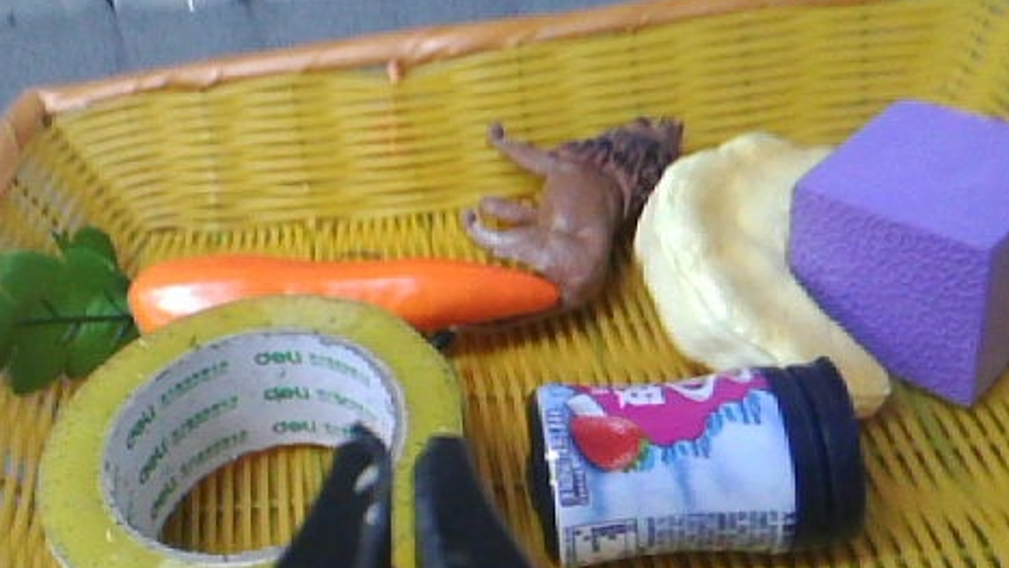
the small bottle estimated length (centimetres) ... 8.0
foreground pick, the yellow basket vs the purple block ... purple block
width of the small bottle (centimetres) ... 4.3
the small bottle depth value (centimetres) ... 26.2
